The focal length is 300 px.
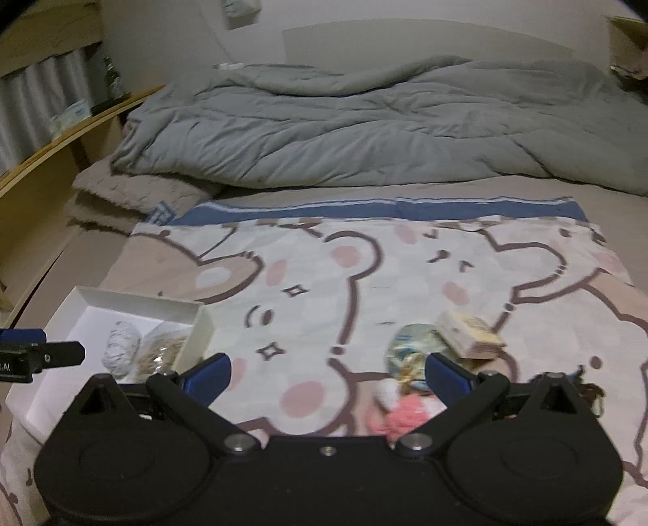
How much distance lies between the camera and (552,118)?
572mm

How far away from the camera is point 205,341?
37.3 cm

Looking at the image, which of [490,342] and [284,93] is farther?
[284,93]

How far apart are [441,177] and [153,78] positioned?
4.123 ft

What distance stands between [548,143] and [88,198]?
1.241 m

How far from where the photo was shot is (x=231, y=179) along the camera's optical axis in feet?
2.154

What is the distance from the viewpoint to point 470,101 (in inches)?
25.29

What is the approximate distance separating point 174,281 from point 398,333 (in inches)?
15.20

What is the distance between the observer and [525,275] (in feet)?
1.228

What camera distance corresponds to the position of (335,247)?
46.5cm

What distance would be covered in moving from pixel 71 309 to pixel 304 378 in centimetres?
46.1

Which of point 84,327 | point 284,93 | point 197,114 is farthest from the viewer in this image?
point 284,93

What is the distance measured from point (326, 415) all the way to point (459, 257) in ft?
0.963

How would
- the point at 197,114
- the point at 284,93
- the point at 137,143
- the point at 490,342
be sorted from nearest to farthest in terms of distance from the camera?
the point at 490,342 → the point at 137,143 → the point at 197,114 → the point at 284,93

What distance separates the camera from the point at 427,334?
1.035 ft

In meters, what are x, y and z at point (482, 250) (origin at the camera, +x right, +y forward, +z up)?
(0.235, 0.425, 0.048)

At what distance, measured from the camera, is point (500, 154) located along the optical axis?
0.572m

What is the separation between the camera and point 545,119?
1.844ft

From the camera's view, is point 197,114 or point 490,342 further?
point 197,114

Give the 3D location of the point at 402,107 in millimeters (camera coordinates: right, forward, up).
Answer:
(201, 725, 485)

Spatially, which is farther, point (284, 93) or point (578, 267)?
point (284, 93)

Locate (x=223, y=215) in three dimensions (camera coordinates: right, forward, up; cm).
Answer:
(-21.7, 57.8, 13.4)

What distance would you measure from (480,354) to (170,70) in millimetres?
1433
